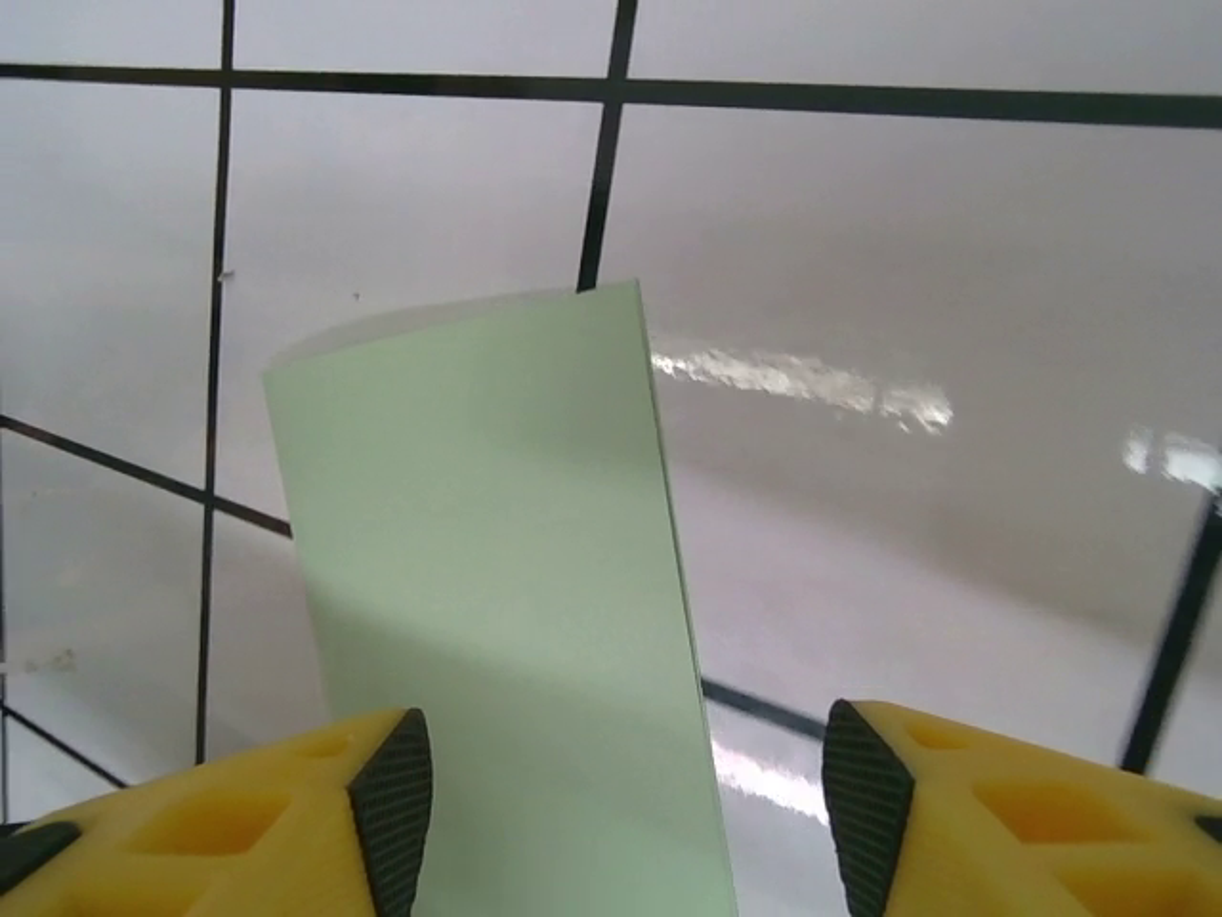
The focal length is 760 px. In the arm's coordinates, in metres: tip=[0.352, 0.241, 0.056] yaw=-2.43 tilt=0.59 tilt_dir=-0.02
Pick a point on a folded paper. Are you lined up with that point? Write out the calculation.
Folded paper: pixel (499, 575)
Spot straight below the gripper: (736, 642)
Error right in the image ≈ -0.050 m
Error up in the image ≈ 0.008 m
Image right, in the arm's axes = (cos(yaw), sin(yaw)) = (cos(-2.43), sin(-2.43)) = (-0.757, -0.653)
Image up, in the arm's axes = (-sin(yaw), cos(yaw)) = (0.653, -0.757)
Move = error right × image right + error up × image up = -0.050 × (-0.757, -0.653) + 0.008 × (0.653, -0.757) = (0.043, 0.027) m
Goal = tip + move = (0.352, 0.241) + (0.043, 0.027) = (0.395, 0.268) m
Length of the move = √(0.043² + 0.027²) = 0.051 m
Lined up (within 0.02 m)? 0.051 ≥ 0.02, so no
